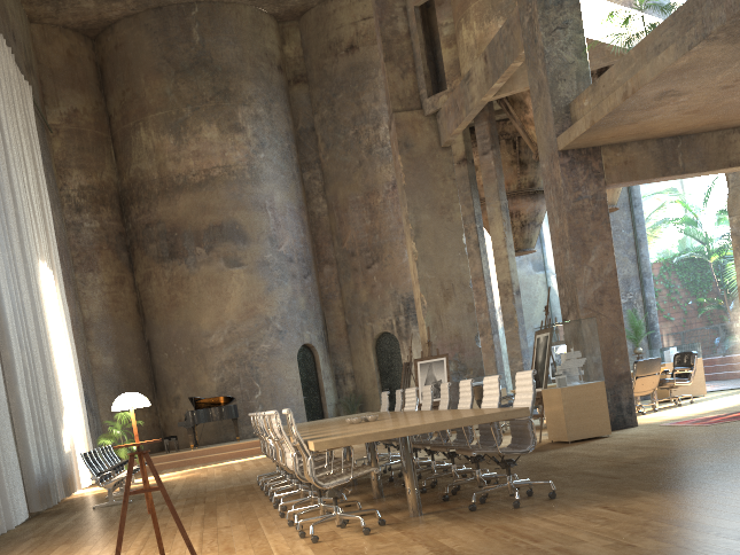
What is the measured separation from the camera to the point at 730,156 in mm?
14582

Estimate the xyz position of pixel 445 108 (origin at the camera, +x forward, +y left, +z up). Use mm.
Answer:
(20561, -1461, 3196)

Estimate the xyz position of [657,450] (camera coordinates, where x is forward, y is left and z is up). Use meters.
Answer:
(10.26, -2.96, -1.76)

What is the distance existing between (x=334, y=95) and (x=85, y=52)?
21.9ft

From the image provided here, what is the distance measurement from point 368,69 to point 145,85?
586 centimetres

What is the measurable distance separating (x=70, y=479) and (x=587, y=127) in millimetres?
10697

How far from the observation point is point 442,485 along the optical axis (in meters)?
10.0

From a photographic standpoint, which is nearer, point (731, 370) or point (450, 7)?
point (450, 7)

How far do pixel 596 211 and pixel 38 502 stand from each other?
29.3 feet

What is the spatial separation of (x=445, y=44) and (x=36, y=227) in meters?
8.61

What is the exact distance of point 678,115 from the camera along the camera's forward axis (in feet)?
43.5

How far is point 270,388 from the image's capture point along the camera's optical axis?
87.0ft

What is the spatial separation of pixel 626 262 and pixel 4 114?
12.2 metres

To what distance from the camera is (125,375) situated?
87.6 ft

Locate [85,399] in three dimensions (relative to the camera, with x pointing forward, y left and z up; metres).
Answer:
(23.53, 6.69, -2.84)

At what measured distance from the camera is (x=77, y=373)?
21322mm

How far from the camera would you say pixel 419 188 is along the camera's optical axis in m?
21.1

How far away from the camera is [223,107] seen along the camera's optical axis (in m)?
27.3

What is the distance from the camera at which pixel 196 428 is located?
86.9 feet

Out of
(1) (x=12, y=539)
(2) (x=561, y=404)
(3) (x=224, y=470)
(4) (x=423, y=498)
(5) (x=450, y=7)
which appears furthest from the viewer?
(5) (x=450, y=7)

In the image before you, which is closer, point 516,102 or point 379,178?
point 516,102

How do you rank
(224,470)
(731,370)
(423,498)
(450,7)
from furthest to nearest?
(731,370)
(450,7)
(224,470)
(423,498)

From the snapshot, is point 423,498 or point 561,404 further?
point 561,404
